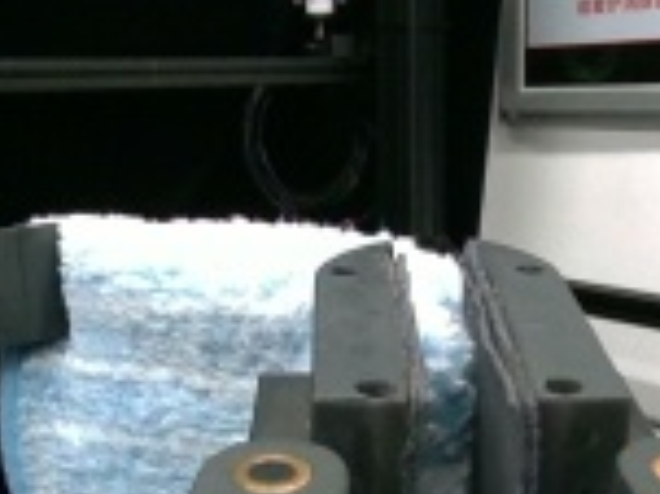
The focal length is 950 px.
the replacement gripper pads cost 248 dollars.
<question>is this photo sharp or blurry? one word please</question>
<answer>blurry</answer>
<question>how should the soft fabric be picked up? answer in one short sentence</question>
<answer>pinch a fold of it gently between the jaws and lift slowly so it doesn't snag or slip.</answer>
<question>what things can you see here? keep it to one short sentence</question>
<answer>a fluffy blue and white cloth, grey gripper jaws, a dark frame behind, and part of a framed board or screen at the top right.</answer>
<question>What is the distance between the camera and the spot at pixel <93, 190>? Roughly is fine.</question>
<answer>1.3 m</answer>
<question>Measure the towel at <168, 373> to the spot at pixel <592, 229>, straight line. Roughly is fine.</question>
<answer>1.5 m</answer>
<question>What's the depth of the spot at pixel <469, 321> in this frame? Roughly is fine.</question>
<answer>0.1 m</answer>
<question>Tell me how far into the scene the spot at pixel <592, 229> sits, measured from the camera. Roughly is fine.</question>
<answer>1.6 m</answer>
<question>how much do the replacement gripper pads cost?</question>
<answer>248 dollars</answer>
